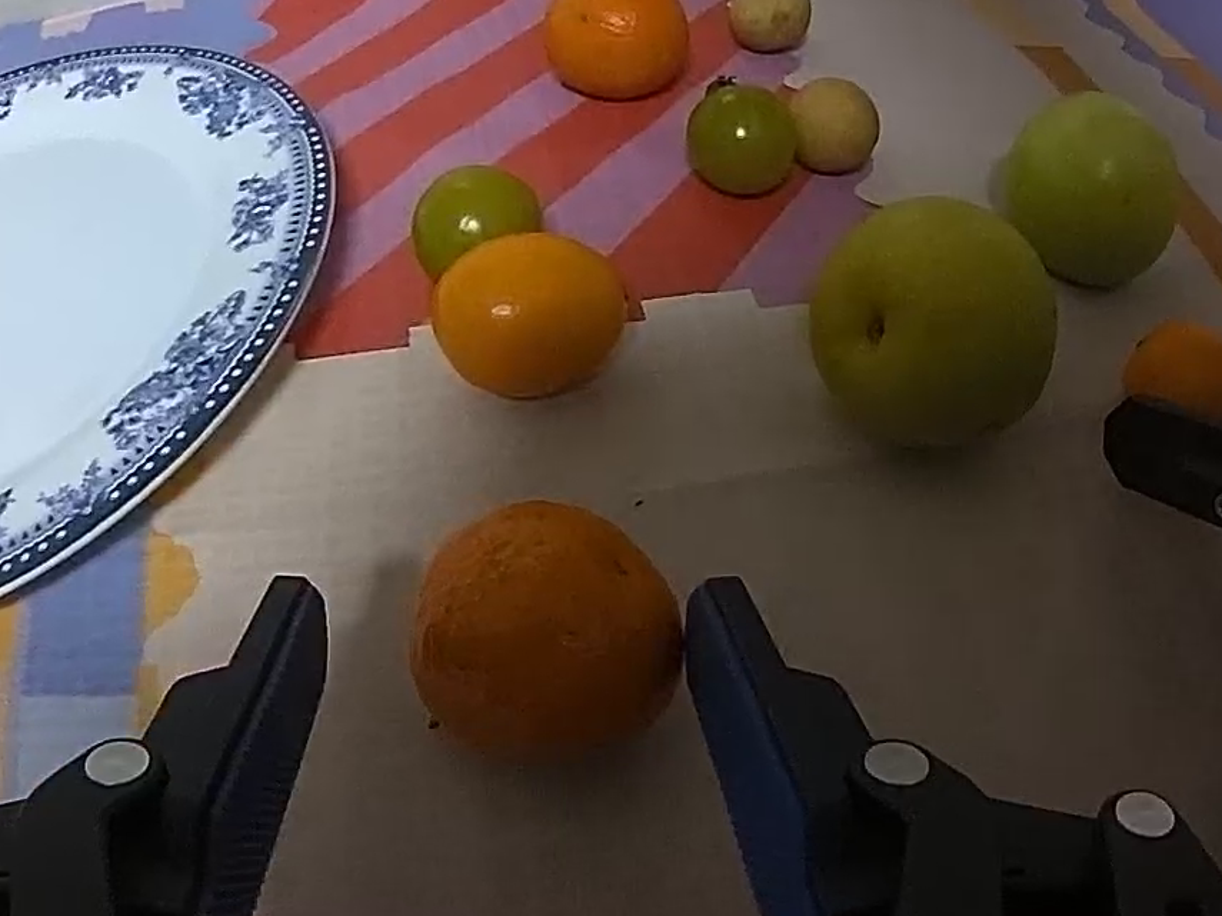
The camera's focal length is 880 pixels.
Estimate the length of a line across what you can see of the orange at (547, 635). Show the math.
Real size ≈ 3.6 cm
Opposite edges: (530, 759), (566, 505)
Apparent size = sqrt((566 - 530)^2 + (759 - 505)^2) = 257 px
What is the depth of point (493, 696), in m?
0.11
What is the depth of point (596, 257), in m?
0.17
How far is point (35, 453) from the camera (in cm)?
17.3
